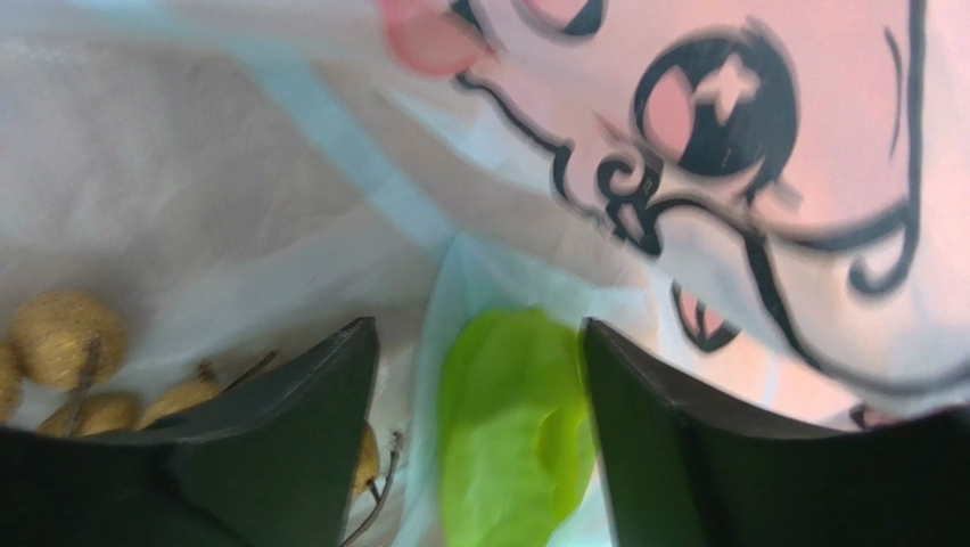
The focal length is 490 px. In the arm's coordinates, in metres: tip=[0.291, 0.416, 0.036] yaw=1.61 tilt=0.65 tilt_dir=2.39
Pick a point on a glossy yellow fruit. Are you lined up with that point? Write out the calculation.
Glossy yellow fruit: pixel (65, 318)
Going straight down, the gripper lands at: (476, 328)
Gap right in the picture ≈ -0.098 m
Gap up in the picture ≈ 0.024 m
Picture right, in the arm's axes = (cos(yaw), sin(yaw)) = (cos(1.61), sin(1.61)) = (-0.039, 0.999)
Picture up, in the arm's axes = (-sin(yaw), cos(yaw)) = (-0.999, -0.039)
Move = gap right × picture right + gap up × picture up = -0.098 × (-0.039, 0.999) + 0.024 × (-0.999, -0.039) = (-0.020, -0.099) m
Goal = tip + move = (0.291, 0.416) + (-0.020, -0.099) = (0.271, 0.317) m
Length of the move = √((-0.020)² + (-0.099)²) = 0.101 m
Lined up (within 0.02 m)? 0.101 ≥ 0.02, so no
